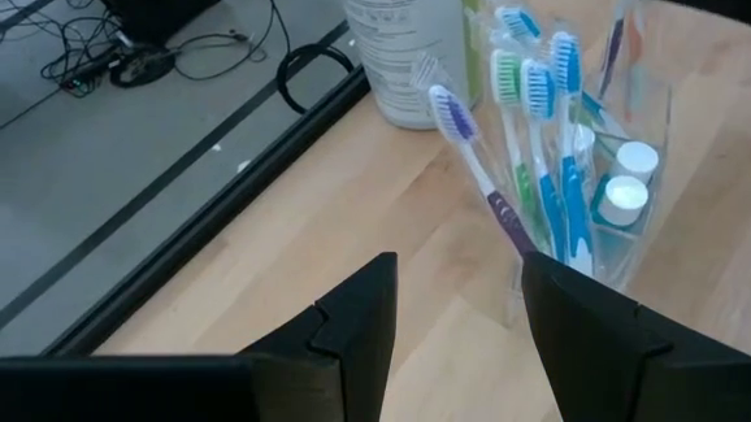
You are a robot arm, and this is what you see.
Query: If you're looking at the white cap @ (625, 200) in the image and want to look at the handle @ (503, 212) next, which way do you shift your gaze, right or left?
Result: left
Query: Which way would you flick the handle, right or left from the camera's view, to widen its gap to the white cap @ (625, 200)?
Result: left
